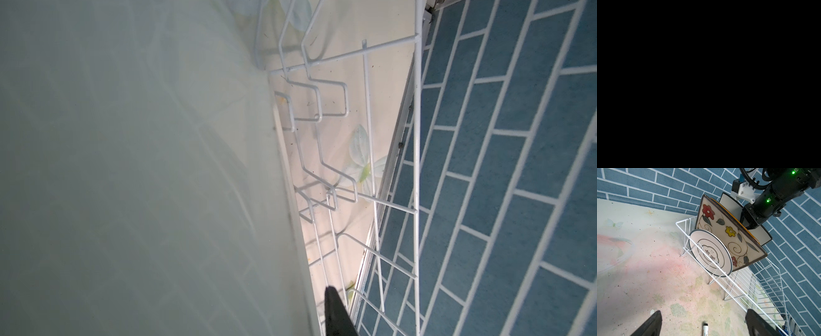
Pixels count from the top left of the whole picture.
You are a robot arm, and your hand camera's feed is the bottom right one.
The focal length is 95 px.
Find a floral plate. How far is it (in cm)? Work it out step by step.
Pixel: (733, 236)
Edge pixels: (700, 205), (752, 263)
Span in the image = √((752 - 700)² + (263 - 205)²) = 78 px
Physical span ≈ 21.5 cm
Distance = focal length · physical span / span in the image = 95 · 21.5 / 78 = 26.2 cm
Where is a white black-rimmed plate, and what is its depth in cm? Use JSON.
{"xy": [765, 236], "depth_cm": 29.1}
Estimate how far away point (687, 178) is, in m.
0.437
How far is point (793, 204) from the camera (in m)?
0.446
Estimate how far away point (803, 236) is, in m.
0.435
